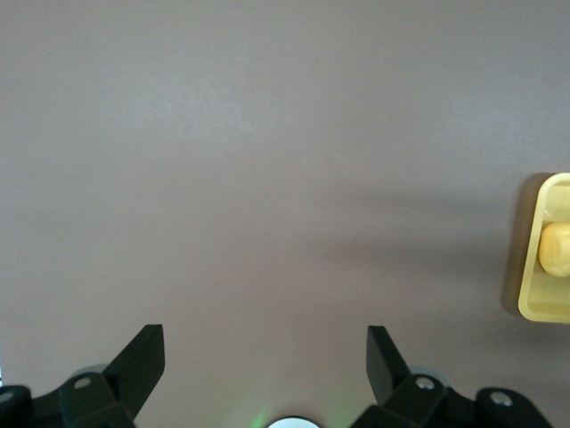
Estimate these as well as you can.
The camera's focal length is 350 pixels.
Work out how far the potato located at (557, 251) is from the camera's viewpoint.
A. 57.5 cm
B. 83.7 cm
A
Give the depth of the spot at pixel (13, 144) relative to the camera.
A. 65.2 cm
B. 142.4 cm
A
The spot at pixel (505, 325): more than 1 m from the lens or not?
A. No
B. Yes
A
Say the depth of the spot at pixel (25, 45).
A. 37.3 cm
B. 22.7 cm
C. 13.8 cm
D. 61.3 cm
D
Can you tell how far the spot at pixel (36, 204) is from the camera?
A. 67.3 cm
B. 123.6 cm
A
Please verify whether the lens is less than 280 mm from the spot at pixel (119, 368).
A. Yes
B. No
A
